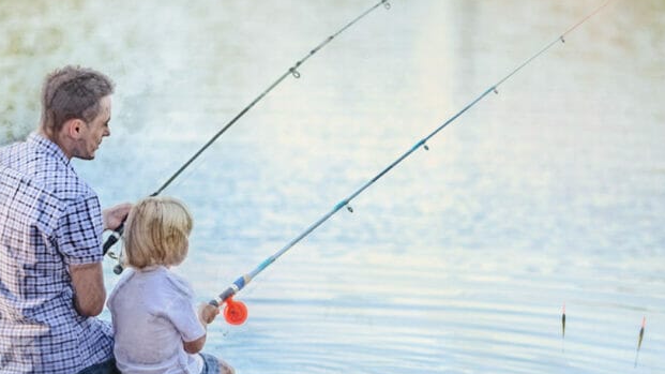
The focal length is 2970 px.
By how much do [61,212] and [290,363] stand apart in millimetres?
4113

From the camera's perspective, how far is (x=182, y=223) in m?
7.30

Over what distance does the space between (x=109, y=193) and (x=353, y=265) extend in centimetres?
320

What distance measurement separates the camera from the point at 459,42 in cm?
3504

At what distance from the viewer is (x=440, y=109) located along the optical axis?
25.5 m

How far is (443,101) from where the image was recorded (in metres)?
26.6

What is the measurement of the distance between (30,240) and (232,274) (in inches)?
268

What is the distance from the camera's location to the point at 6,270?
726cm

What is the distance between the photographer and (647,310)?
13.1 meters

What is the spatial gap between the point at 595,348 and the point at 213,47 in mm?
21182

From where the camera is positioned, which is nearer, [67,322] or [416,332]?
[67,322]

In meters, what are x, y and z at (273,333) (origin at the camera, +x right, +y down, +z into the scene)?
(-0.24, 0.59, 11.96)

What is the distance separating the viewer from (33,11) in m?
33.1

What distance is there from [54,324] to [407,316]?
18.0 feet

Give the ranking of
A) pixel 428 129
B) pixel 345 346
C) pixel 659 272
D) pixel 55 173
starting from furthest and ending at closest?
pixel 428 129, pixel 659 272, pixel 345 346, pixel 55 173

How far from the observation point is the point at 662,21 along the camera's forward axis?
3793 centimetres

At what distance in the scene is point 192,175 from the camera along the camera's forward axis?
19181mm

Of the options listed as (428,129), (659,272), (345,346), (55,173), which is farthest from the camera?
(428,129)

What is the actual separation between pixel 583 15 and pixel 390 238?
78.5ft

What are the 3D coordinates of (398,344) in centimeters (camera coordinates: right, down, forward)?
(26, 63, 1183)

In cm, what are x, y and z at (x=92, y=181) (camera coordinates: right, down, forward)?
(-146, -3, 1810)

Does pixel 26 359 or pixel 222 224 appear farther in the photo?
pixel 222 224

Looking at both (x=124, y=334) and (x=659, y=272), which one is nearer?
(x=124, y=334)
